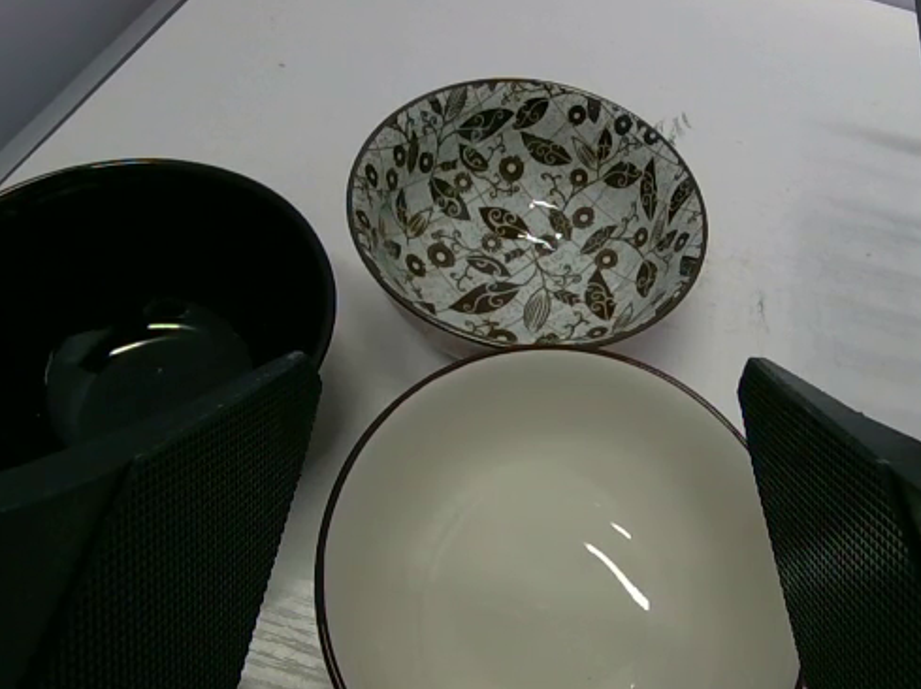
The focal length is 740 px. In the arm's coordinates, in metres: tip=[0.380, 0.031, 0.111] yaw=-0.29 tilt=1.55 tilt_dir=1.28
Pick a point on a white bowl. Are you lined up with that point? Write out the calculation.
White bowl: pixel (547, 560)
Going straight down, the gripper lands at: (492, 515)
Error right in the image ≈ 0.016 m
Error up in the image ≈ -0.010 m
Image right, in the arm's axes = (cos(yaw), sin(yaw)) = (cos(-0.29), sin(-0.29)) = (0.958, -0.286)
Image up, in the arm's axes = (-sin(yaw), cos(yaw)) = (0.286, 0.958)
Move = error right × image right + error up × image up = 0.016 × (0.958, -0.286) + (-0.010) × (0.286, 0.958) = (0.012, -0.014) m
Goal = tip + move = (0.380, 0.031) + (0.012, -0.014) = (0.392, 0.017) m
Length of the move = √(0.012² + (-0.014)²) = 0.018 m
Lined up (within 0.02 m)? 0.018 < 0.02, so yes
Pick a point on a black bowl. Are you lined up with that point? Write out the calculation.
Black bowl: pixel (129, 287)
Going straight down, the gripper lands at: (492, 515)
Error right in the image ≈ -0.121 m
Error up in the image ≈ 0.063 m
Image right, in the arm's axes = (cos(yaw), sin(yaw)) = (cos(-0.29), sin(-0.29)) = (0.958, -0.286)
Image up, in the arm's axes = (-sin(yaw), cos(yaw)) = (0.286, 0.958)
Move = error right × image right + error up × image up = -0.121 × (0.958, -0.286) + 0.063 × (0.286, 0.958) = (-0.098, 0.095) m
Goal = tip + move = (0.380, 0.031) + (-0.098, 0.095) = (0.282, 0.126) m
Length of the move = √((-0.098)² + 0.095²) = 0.136 m
Lined up (within 0.02 m)? 0.136 ≥ 0.02, so no
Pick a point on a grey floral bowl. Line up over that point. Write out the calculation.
Grey floral bowl: pixel (522, 211)
Going straight down, the gripper lands at: (492, 515)
Error right in the image ≈ 0.004 m
Error up in the image ≈ 0.125 m
Image right, in the arm's axes = (cos(yaw), sin(yaw)) = (cos(-0.29), sin(-0.29)) = (0.958, -0.286)
Image up, in the arm's axes = (-sin(yaw), cos(yaw)) = (0.286, 0.958)
Move = error right × image right + error up × image up = 0.004 × (0.958, -0.286) + 0.125 × (0.286, 0.958) = (0.040, 0.119) m
Goal = tip + move = (0.380, 0.031) + (0.040, 0.119) = (0.420, 0.150) m
Length of the move = √(0.040² + 0.119²) = 0.126 m
Lined up already (within 0.02 m)? 0.126 ≥ 0.02, so no
